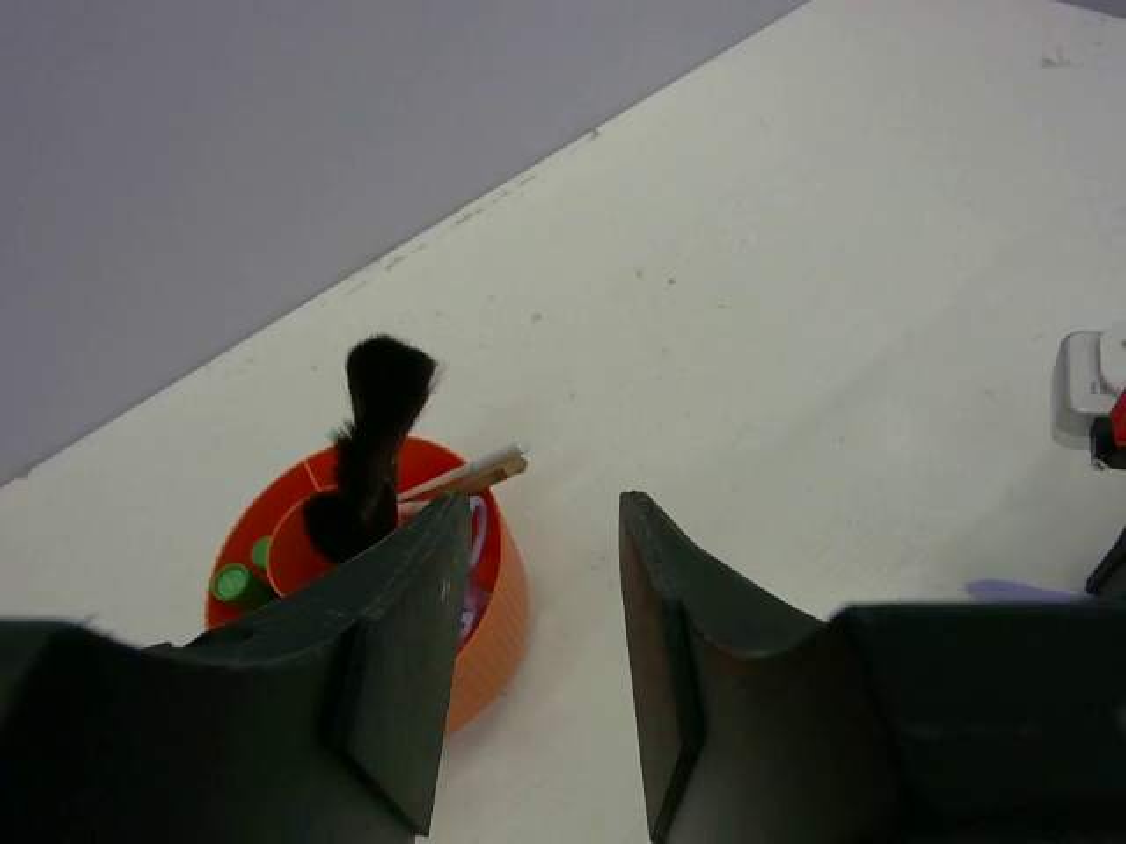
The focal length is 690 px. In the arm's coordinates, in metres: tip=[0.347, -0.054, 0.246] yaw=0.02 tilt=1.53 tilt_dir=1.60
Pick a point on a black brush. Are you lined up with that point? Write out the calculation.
Black brush: at (373, 449)
Spot straight below the gripper: (634, 755)
Error right in the picture ≈ -0.072 m
Error up in the picture ≈ 0.061 m
Picture right, in the arm's axes = (cos(yaw), sin(yaw)) = (cos(0.02), sin(0.02)) = (1.000, 0.020)
Picture up, in the arm's axes = (-sin(yaw), cos(yaw)) = (-0.020, 1.000)
Move = error right × picture right + error up × picture up = -0.072 × (1.000, 0.020) + 0.061 × (-0.020, 1.000) = (-0.073, 0.060) m
New position = tip + move = (0.347, -0.054) + (-0.073, 0.060) = (0.274, 0.006) m
Length of the move = √((-0.073)² + 0.060²) = 0.094 m
Lined up (within 0.02 m)? 0.094 ≥ 0.02, so no
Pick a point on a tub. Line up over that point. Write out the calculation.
Tub: at (505, 607)
Spot straight below the gripper: (634, 755)
Error right in the picture ≈ -0.052 m
Error up in the picture ≈ 0.051 m
Picture right, in the arm's axes = (cos(yaw), sin(yaw)) = (cos(0.02), sin(0.02)) = (1.000, 0.020)
Picture up, in the arm's axes = (-sin(yaw), cos(yaw)) = (-0.020, 1.000)
Move = error right × picture right + error up × picture up = -0.052 × (1.000, 0.020) + 0.051 × (-0.020, 1.000) = (-0.053, 0.050) m
New position = tip + move = (0.347, -0.054) + (-0.053, 0.050) = (0.294, -0.004) m
Length of the move = √((-0.053)² + 0.050²) = 0.073 m
Lined up already (within 0.02 m)? 0.073 ≥ 0.02, so no
